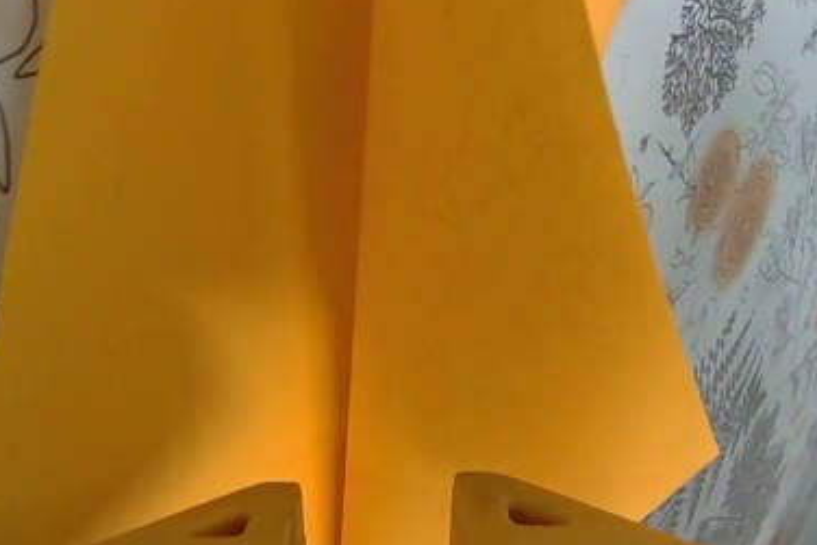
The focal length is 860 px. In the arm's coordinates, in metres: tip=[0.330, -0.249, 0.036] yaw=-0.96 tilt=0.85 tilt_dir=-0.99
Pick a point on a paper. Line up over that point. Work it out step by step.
Paper: pixel (290, 14)
Where the gripper would land: (244, 429)
Gap right in the image ≈ 0.014 m
Gap up in the image ≈ 0.049 m
Image right, in the arm's axes = (cos(yaw), sin(yaw)) = (cos(-0.96), sin(-0.96)) = (0.574, -0.819)
Image up, in the arm's axes = (-sin(yaw), cos(yaw)) = (0.819, 0.574)
Move = gap right * image right + gap up * image up = 0.014 * (0.574, -0.819) + 0.049 * (0.819, 0.574) = (0.048, 0.017) m
Target = tip + move = (0.330, -0.249) + (0.048, 0.017) = (0.378, -0.232) m
Distance to move = sqrt(0.048^2 + 0.017^2) = 0.051 m
Lined up to begin with (within 0.02 m)? 0.051 >= 0.02, so no
